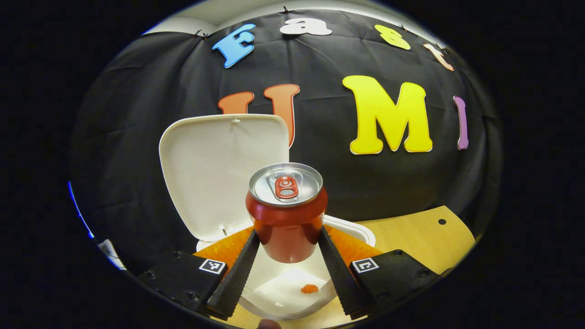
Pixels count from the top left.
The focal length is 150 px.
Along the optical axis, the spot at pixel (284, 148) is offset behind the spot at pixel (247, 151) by 5 centimeters.
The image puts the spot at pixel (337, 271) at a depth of 7 centimeters.
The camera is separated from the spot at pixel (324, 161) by 48 centimeters.
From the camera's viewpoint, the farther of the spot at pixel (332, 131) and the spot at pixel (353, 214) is the spot at pixel (353, 214).
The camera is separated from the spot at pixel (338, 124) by 44 centimeters.
